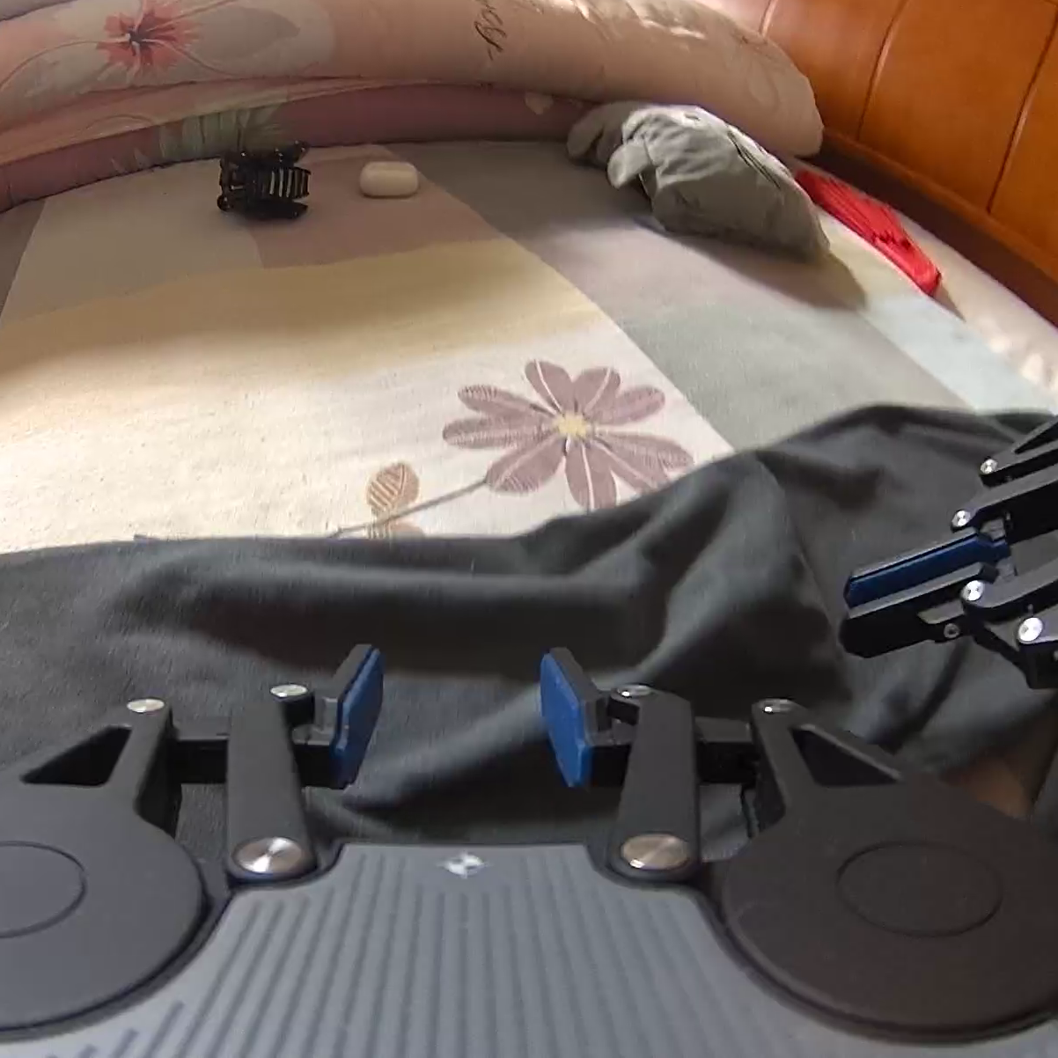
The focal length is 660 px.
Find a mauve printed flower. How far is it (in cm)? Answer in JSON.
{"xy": [569, 432], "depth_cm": 29.0}
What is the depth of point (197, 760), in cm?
9.1
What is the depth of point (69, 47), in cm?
37.6
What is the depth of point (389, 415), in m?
0.287
